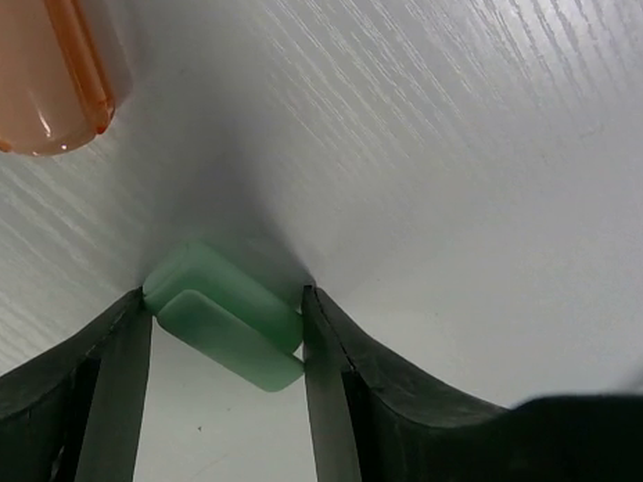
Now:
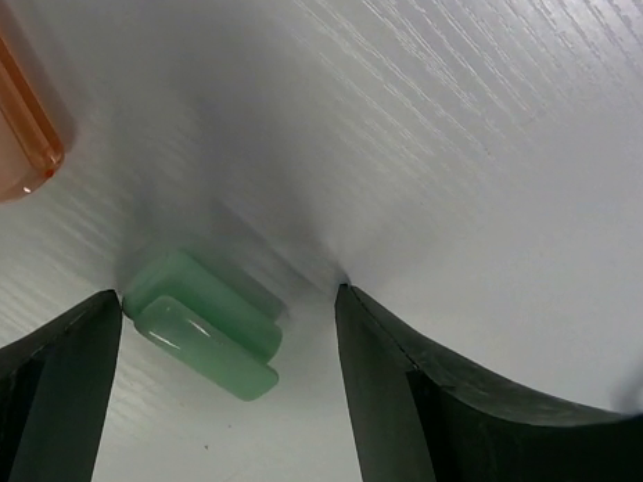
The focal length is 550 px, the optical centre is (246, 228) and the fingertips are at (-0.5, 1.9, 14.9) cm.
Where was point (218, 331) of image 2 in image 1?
[245, 325]
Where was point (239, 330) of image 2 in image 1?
[267, 322]
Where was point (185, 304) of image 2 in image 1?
[211, 297]
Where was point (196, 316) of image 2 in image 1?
[222, 310]
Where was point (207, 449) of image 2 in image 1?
[199, 431]
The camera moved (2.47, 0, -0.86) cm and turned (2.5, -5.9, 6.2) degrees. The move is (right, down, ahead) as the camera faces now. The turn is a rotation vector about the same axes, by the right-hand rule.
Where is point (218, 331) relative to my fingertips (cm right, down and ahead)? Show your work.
Match in image 1: (245, 325)
Lens distortion: small
With the camera's turn undone = (245, 325) rotated by (-2.5, 5.9, -6.2) degrees = (314, 347)
Disparity in x = 314 - 218 = 96 px
Pixels from centre = 314 - 246 = 68 px
Depth = (focal length · move right - pixels from centre · move ahead) / disparity = (550 · 2.47 - 68 · (-0.86)) / 96 = (1358.5 - (-58.48)) / 96 = 1416.98 / 96 = 14.8 cm
Right of the camera = (x - centre x) · depth / focal length = (218 - 246) · 14.8 / 550 = -0.8 cm
Down from the camera = (y - centre y) · depth / focal length = (331 - 228) · 14.8 / 550 = 2.8 cm
Offset = (right, down, depth) - fingertips = (-0.8, 2.8, 14.8) - (-0.5, 1.9, 14.9) = (-0.3, 0.9, -0.1) cm
Between the fingers? yes
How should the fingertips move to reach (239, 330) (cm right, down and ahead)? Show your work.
Match in image 1: (267, 322)
Lens distortion: small
With the camera's turn undone = (267, 322) rotated by (-2.5, 5.9, -6.2) degrees = (336, 342)
Disparity in x = 336 - 239 = 97 px
Pixels from centre = 336 - 246 = 90 px
Depth = (focal length · move right - pixels from centre · move ahead) / disparity = (550 · 2.47 - 90 · (-0.86)) / 97 = (1358.5 - (-77.4)) / 97 = 1435.9 / 97 = 14.8 cm
Right of the camera = (x - centre x) · depth / focal length = (239 - 246) · 14.8 / 550 = -0.2 cm
Down from the camera = (y - centre y) · depth / focal length = (330 - 228) · 14.8 / 550 = 2.7 cm
Offset = (right, down, depth) - fingertips = (-0.2, 2.7, 14.8) - (-0.5, 1.9, 14.9) = (0.3, 0.8, -0.1) cm
Between the fingers? yes
